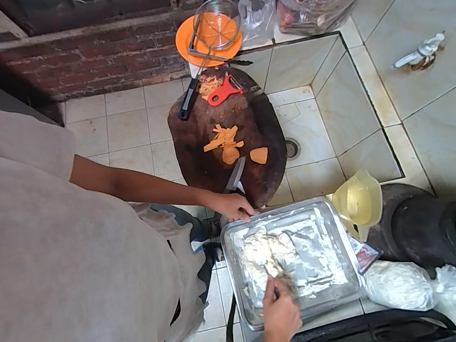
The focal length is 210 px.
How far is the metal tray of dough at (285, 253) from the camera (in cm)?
52.1
